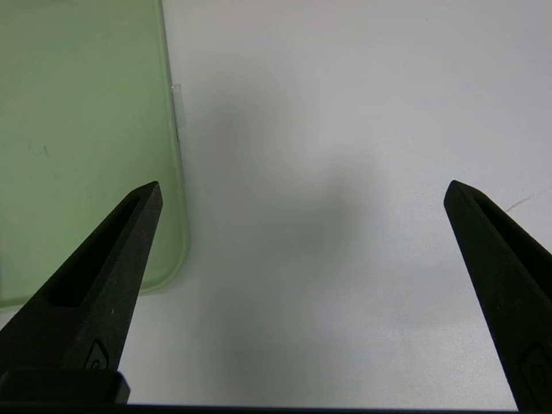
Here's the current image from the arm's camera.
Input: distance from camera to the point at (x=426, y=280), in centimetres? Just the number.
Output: 22
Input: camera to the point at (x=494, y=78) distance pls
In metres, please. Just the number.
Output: 0.23
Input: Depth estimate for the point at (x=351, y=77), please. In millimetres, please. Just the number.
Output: 243
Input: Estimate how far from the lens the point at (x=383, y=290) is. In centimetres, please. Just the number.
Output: 23
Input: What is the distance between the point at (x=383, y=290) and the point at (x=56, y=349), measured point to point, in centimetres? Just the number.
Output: 20
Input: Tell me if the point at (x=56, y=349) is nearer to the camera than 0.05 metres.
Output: no
